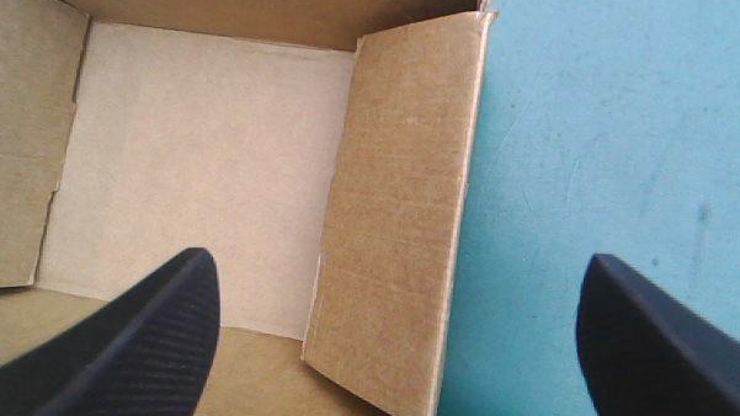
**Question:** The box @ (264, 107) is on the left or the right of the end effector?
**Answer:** Left, that's it.

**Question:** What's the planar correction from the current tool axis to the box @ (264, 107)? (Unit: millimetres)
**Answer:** You'd move 82 millimetres left and 46 millimetres down.

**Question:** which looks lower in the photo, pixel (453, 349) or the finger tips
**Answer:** Pixel (453, 349) is lower in the photo.

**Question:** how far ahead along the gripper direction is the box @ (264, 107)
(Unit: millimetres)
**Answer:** That'd be 259 millimetres.

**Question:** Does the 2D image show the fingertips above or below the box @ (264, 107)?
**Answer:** The fingertips appear below the box @ (264, 107) in the 2D image.

